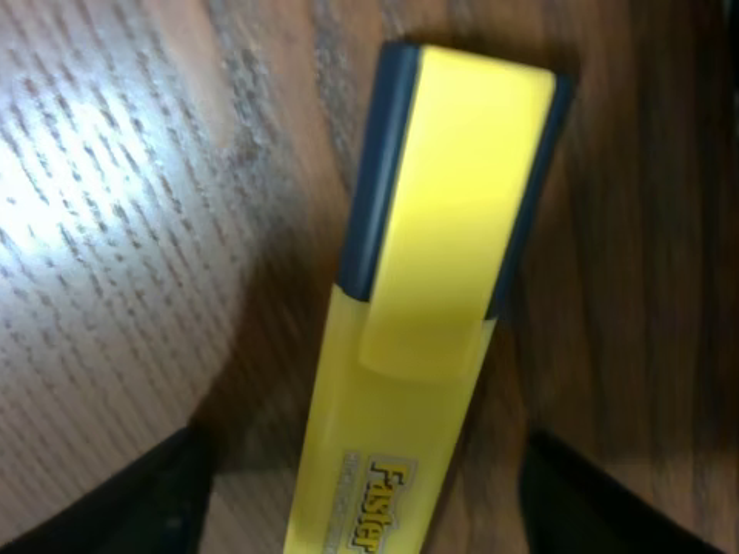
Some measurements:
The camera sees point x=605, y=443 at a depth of 0.099 m.
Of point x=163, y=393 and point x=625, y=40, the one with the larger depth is point x=163, y=393.
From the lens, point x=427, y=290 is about 0.068 m away.
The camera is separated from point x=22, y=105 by 0.070 m.
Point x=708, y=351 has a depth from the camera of 0.091 m.
